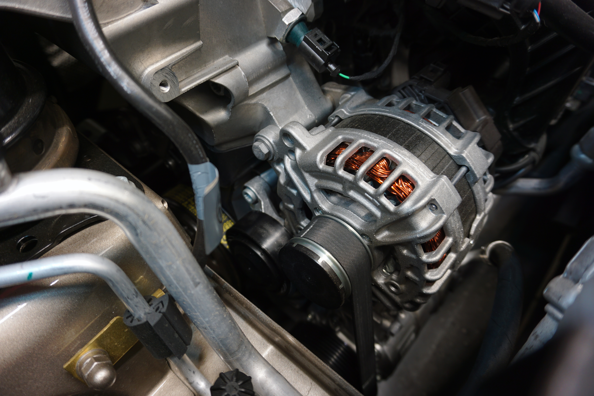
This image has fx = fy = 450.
Q: What is the direct line distance between the aluminum alternator casing near 370,200 and the black plastic connector near 161,328? Measure in cm. Digits only.
A: 15.2
Q: I'd like to know the width of the black plastic connector near 161,328. Measure in cm. Digits only.
A: 2.9
Q: For a two-finger grasp, how wide is the silver bolt near 96,369? Measure in cm. Digits only.
A: 2.0
Q: How long is the black plastic connector near 161,328, as best you can tell? Measure in cm. Digits only.
A: 4.3
Q: Verify: width of the black pulley near 259,249 > 10 centimeters? (Y/N)
A: N
Q: teleop here, will the aluminum alternator casing fit between the pads at 34 centimeters open? (Y/N)
A: Y
